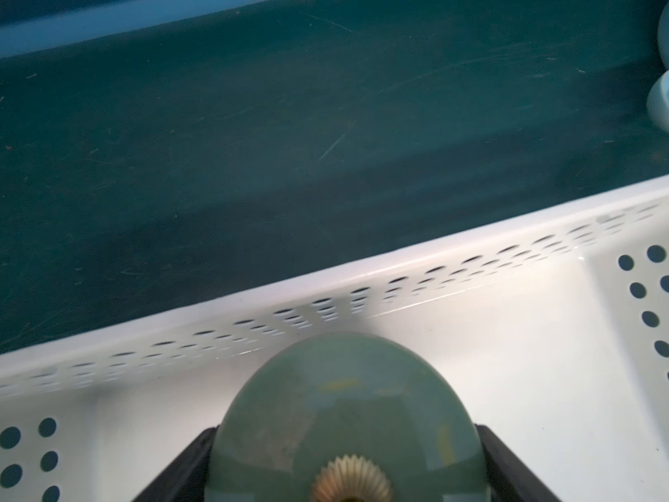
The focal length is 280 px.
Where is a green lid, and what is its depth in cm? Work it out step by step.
Location: (346, 404)
Edges: (224, 417), (469, 417)
Size in the image = 469 - 224 = 245 px
Physical size ~ 6.5 cm
Depth = focal length * physical size / size in the image = 280 * 6.5 / 245 = 7.4 cm
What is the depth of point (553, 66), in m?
0.20
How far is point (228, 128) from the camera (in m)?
0.20
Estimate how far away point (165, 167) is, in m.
0.19
